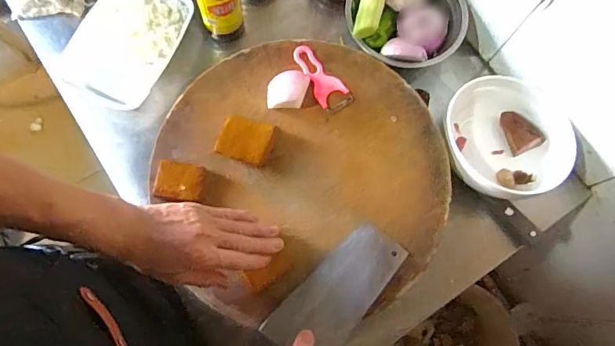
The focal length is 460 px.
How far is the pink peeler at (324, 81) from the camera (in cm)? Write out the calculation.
Endpoints: (303, 45), (345, 95)
True size ~ 8.8 cm
Size in pixels = sqrt((345 - 303)**2 + (95 - 45)**2) = 65 px
Distance = focal length * true size / size in pixels = 460 * 8.8 / 65 = 62.3 cm
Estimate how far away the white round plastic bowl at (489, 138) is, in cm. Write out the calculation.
Endpoints: (445, 137), (575, 137)
True size ~ 18.9 cm
Size in pixels = 575 - 445 = 130 px
Distance = focal length * true size / size in pixels = 460 * 18.9 / 130 = 66.9 cm
